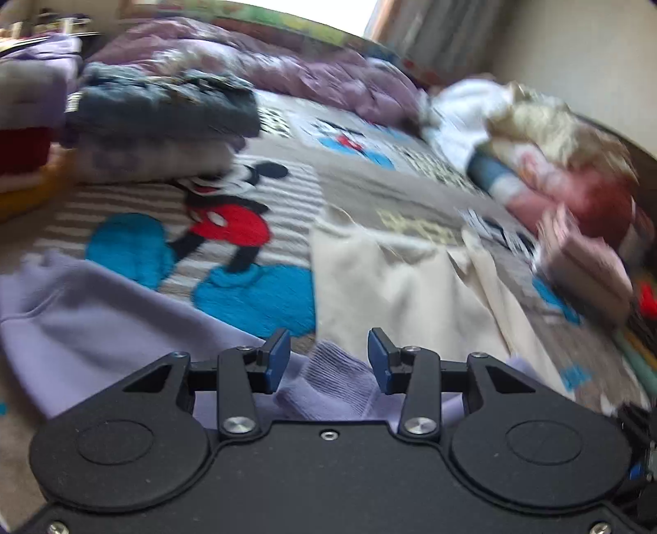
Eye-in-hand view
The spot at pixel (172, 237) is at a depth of 9.5 inches.
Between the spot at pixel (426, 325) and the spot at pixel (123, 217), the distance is 11.5 inches.
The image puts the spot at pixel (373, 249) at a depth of 11.8 inches.
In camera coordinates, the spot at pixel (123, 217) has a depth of 9.3 inches.
